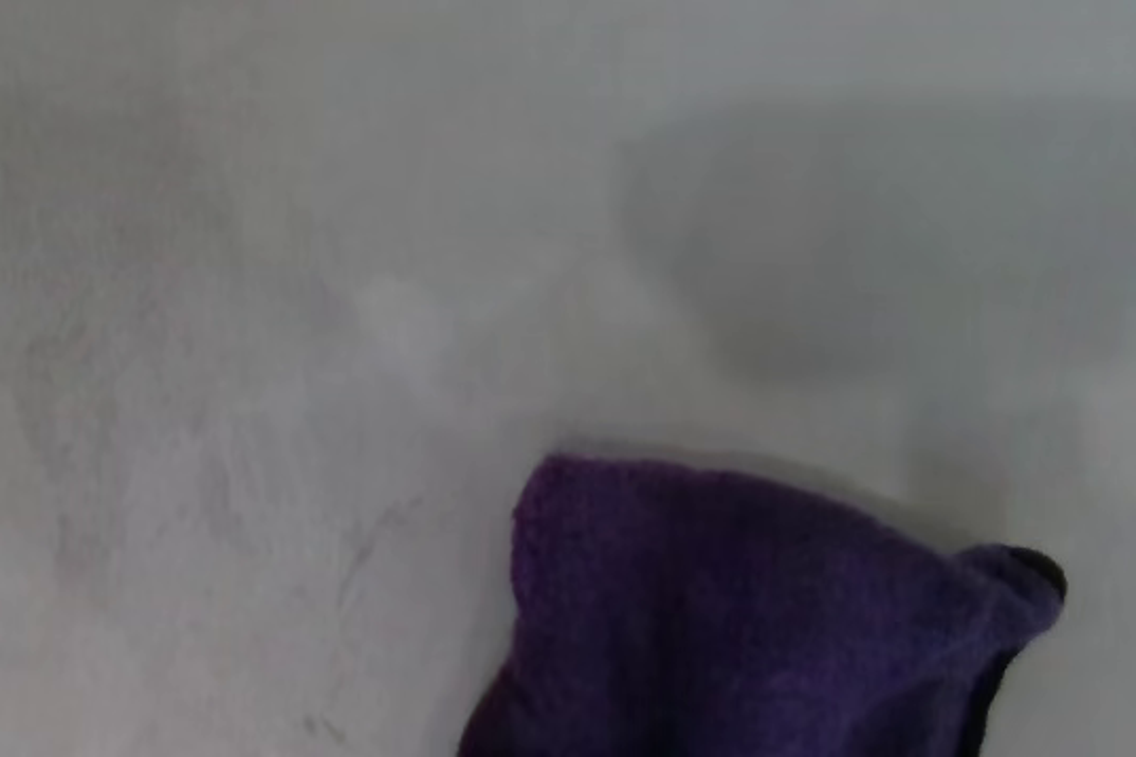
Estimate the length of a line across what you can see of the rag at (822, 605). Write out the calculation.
True size ≈ 8.4 cm
Edge pixels: (517, 605), (1063, 605)
Size in pixels = 1063 − 517 = 546 px
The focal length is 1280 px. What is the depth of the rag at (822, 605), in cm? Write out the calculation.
Depth = focal length × true size ÷ size in pixels = 1280 × 8.4 ÷ 546 = 19.7 cm
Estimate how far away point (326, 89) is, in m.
0.22
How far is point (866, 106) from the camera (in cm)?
23.3
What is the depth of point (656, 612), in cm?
19.3
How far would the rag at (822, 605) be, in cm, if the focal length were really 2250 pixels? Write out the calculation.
Depth = focal length × true size ÷ size in pixels = 2250 × 8.4 ÷ 546 = 34.6 cm
